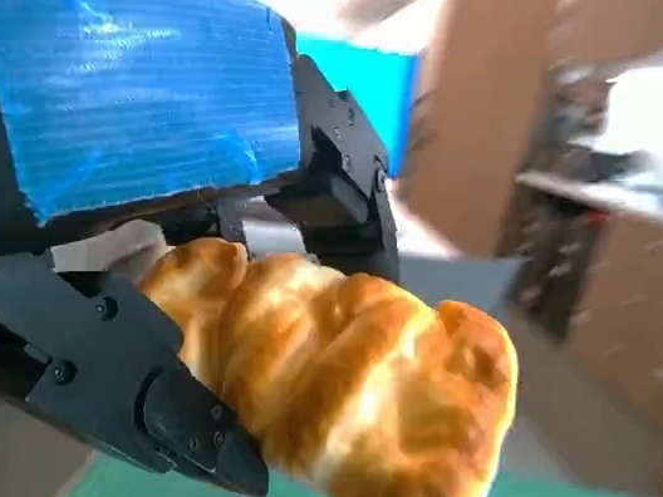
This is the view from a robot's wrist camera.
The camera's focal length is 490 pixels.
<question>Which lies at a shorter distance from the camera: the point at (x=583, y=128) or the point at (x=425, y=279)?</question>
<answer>the point at (x=425, y=279)</answer>
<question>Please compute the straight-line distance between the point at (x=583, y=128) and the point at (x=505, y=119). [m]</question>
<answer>approx. 0.36m</answer>
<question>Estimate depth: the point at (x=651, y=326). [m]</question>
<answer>approx. 1.88m</answer>
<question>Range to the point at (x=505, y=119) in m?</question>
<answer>approx. 2.54m</answer>
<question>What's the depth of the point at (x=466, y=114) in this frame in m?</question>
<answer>approx. 2.57m</answer>
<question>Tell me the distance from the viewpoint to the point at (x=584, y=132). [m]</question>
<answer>approx. 2.39m</answer>
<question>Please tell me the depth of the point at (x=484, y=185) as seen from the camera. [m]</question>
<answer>approx. 2.63m</answer>
